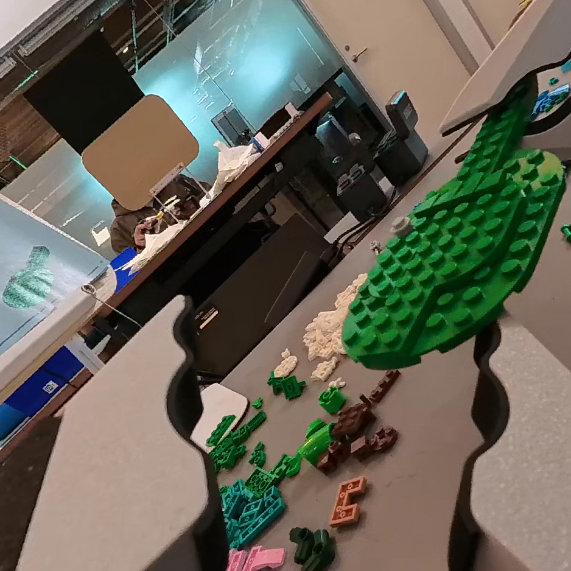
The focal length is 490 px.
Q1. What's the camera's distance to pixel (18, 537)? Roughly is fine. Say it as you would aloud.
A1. Three inches.

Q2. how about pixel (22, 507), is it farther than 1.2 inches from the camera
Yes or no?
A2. Yes.

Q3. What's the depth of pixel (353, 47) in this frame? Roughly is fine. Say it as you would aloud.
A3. One hundred seventy inches.

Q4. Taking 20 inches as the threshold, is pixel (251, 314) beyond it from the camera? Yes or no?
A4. Yes.

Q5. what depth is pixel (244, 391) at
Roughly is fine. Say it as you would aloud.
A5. Nineteen inches.

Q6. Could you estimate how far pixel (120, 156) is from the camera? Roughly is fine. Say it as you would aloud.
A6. Sixty-eight inches.

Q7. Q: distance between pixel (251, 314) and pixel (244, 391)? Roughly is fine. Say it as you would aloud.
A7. Eight inches.

